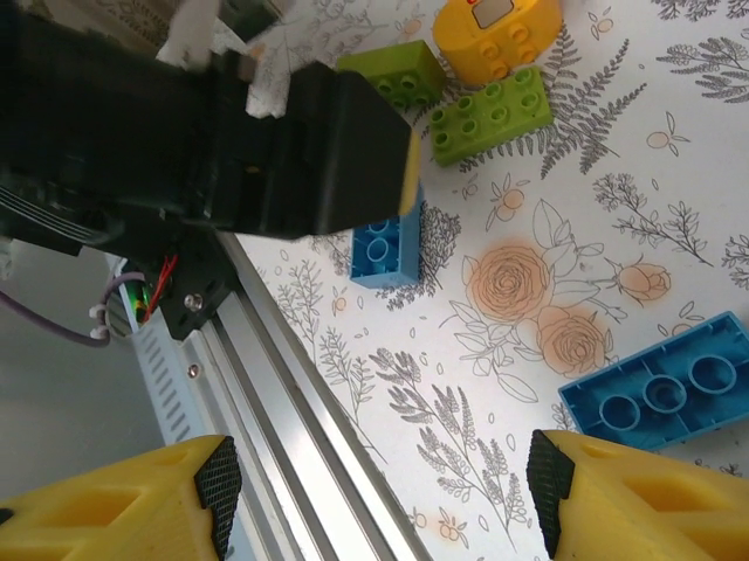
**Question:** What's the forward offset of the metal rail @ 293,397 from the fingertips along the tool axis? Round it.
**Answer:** 0.15 m.

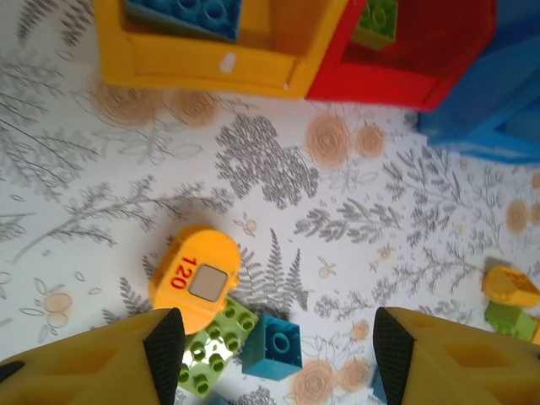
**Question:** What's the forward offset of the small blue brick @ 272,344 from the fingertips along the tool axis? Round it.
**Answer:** 0.09 m.

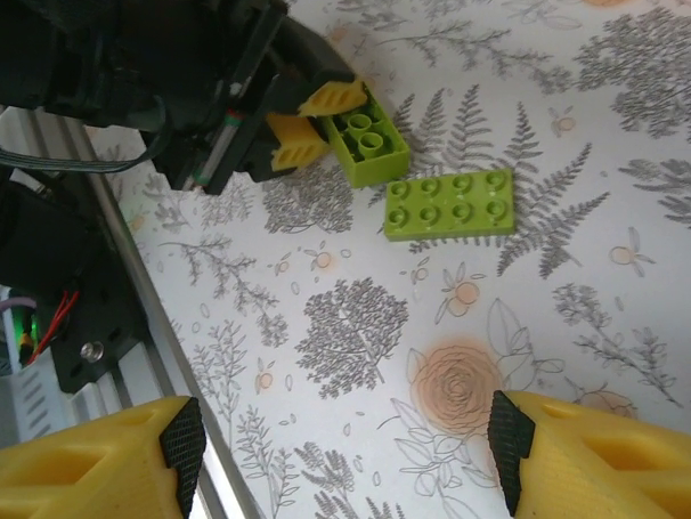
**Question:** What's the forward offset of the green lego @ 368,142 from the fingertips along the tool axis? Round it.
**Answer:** 0.17 m.

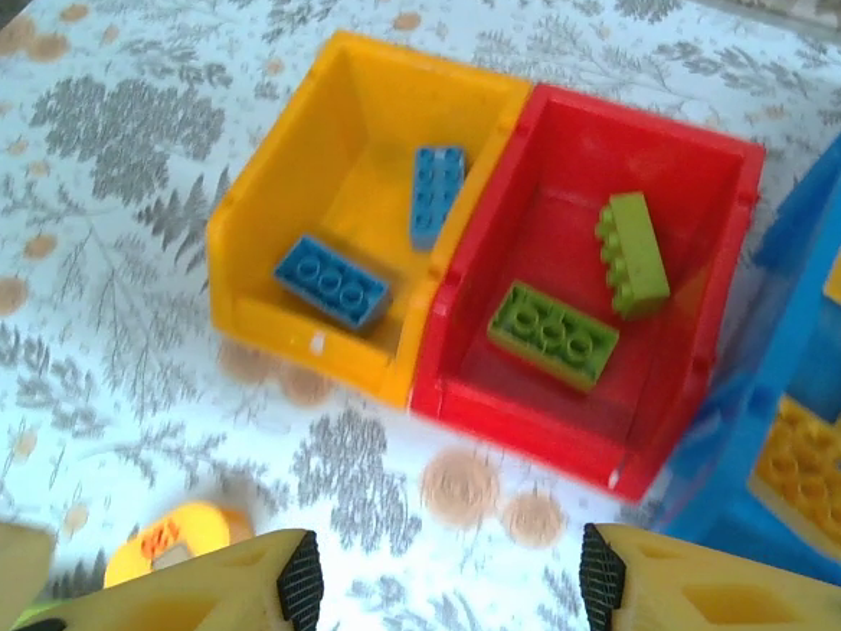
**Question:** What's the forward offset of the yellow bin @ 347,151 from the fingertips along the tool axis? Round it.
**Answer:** 0.30 m.

